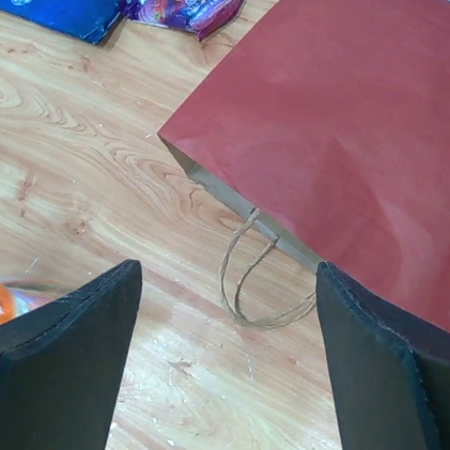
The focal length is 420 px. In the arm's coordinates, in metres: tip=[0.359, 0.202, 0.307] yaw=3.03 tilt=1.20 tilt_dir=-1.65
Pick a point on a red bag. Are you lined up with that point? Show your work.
Red bag: at (410, 139)
Going straight down, the gripper lands at: (263, 330)
Offset right in the image ≈ 0.124 m
Offset up in the image ≈ 0.135 m
Image right, in the arm's axes = (cos(yaw), sin(yaw)) = (cos(3.03), sin(3.03)) = (-0.994, 0.111)
Image up, in the arm's axes = (-sin(yaw), cos(yaw)) = (-0.111, -0.994)
Move = offset right × image right + offset up × image up = 0.124 × (-0.994, 0.111) + 0.135 × (-0.111, -0.994) = (-0.138, -0.120) m
Target = tip + move = (0.359, 0.202) + (-0.138, -0.120) = (0.221, 0.082) m
Distance to move = √((-0.138)² + (-0.120)²) = 0.183 m
Lined up (within 0.02 m)? 0.183 ≥ 0.02, so no
